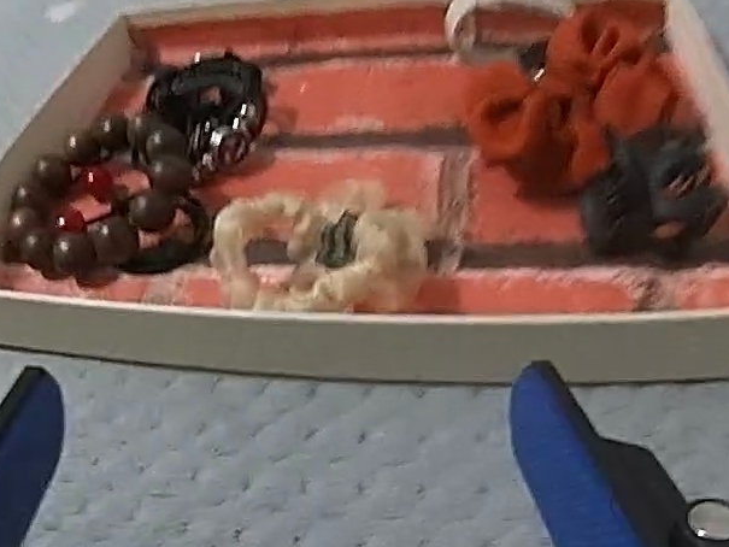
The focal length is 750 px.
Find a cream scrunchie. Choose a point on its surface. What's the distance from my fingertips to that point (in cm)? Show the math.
Where the fingertips would meet: pixel (288, 377), depth ≈ 12.9 cm
Cream scrunchie: pixel (384, 275), depth ≈ 24.3 cm
Ahead = object depth − fingertip depth = 24.3 − 12.9 = 11.4 cm
Right of the fingertips ≈ 3.3 cm
Down from the fingertips ≈ -0.3 cm
Straight-line distance = √(ahead² + right² + down²) = √(11.4² + 3.3² + (-0.3)²) = 11.9 cm
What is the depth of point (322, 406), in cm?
23.4
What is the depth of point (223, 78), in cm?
36.7
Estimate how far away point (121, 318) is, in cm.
24.6
